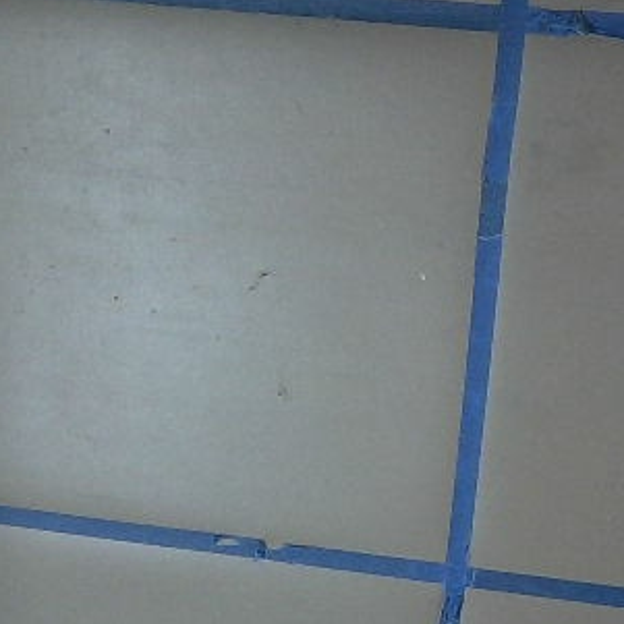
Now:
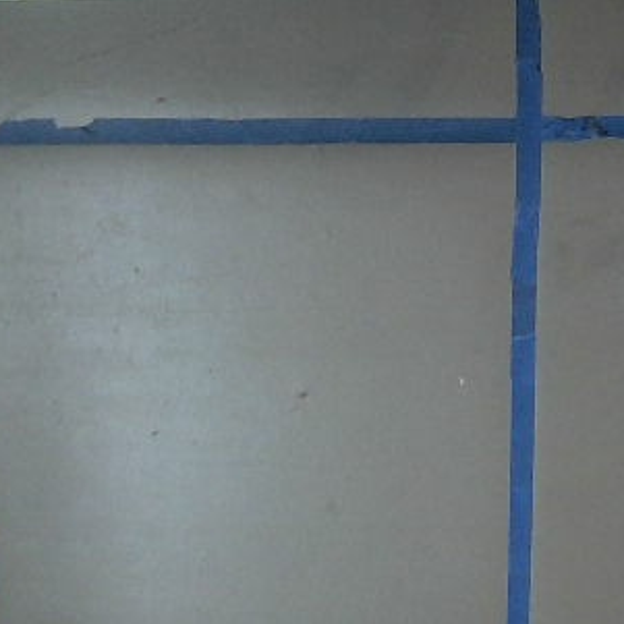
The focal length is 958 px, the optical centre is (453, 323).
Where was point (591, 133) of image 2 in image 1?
[578, 29]
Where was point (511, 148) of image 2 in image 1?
[492, 37]
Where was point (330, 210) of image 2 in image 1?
[303, 86]
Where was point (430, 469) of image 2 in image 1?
[384, 363]
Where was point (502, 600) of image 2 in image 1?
[446, 503]
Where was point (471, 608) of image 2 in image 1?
[415, 508]
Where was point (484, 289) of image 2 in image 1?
[452, 183]
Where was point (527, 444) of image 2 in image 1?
[484, 348]
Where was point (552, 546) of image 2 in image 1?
[501, 454]
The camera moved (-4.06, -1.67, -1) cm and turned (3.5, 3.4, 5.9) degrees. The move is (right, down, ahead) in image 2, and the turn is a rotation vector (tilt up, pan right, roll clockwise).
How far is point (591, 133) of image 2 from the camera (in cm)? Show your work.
Same point in image 1: (578, 29)
Lens distortion: small
Without the rotation = (578, 29) rotated by (-3.5, -3.4, -5.9) degrees = (492, 85)
Disparity in x = 492 - 591 = -99 px
Pixels from centre = 492 - 453 = 39 px
Depth = (focal length · move right - pixels from centre · move ahead) / disparity = (958 · (-4.06) - 39 · (-1)) / (-99) = (-3889.48 - (-39)) / (-99) = -3850.48 / (-99) = 38.9 cm
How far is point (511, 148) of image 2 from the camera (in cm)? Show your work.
Same point in image 1: (492, 37)
Lens distortion: small
Without the rotation = (492, 37) rotated by (-3.5, -3.4, -5.9) degrees = (409, 100)
Disparity in x = 409 - 511 = -102 px
Pixels from centre = 409 - 453 = -44 px
Depth = (focal length · move right - pixels from centre · move ahead) / disparity = (958 · (-4.06) - (-44) · (-1)) / (-102) = (-3889.48 - 44) / (-102) = -3933.48 / (-102) = 38.6 cm
